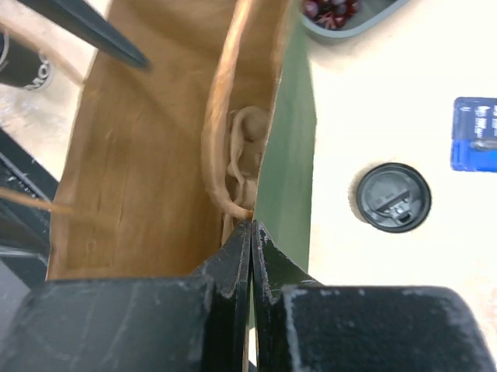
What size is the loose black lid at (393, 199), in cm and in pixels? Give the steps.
True size ≈ 9.4 cm
Endpoints: (393, 163), (393, 232)
Size in the image = 232 - 163 = 69 px
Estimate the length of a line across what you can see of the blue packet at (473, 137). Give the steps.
True size ≈ 10.4 cm
Endpoints: (473, 97), (473, 171)
Size in the image = 171 - 97 = 74 px
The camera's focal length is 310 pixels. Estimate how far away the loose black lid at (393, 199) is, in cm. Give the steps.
Distance = focal length * true size / size in the image = 310 * 9.4 / 69 = 42.2 cm
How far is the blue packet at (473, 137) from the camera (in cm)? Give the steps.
Distance = focal length * true size / size in the image = 310 * 10.4 / 74 = 43.6 cm
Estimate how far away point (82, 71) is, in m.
0.461
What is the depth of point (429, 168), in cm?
42.8
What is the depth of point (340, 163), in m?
0.436
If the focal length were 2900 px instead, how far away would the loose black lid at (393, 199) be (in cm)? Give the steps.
Distance = focal length * true size / size in the image = 2900 * 9.4 / 69 = 395.1 cm
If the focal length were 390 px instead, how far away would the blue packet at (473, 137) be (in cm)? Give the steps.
Distance = focal length * true size / size in the image = 390 * 10.4 / 74 = 54.8 cm
